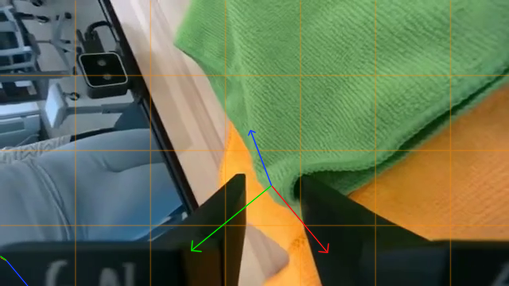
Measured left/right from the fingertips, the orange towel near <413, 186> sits 6 cm to the right.
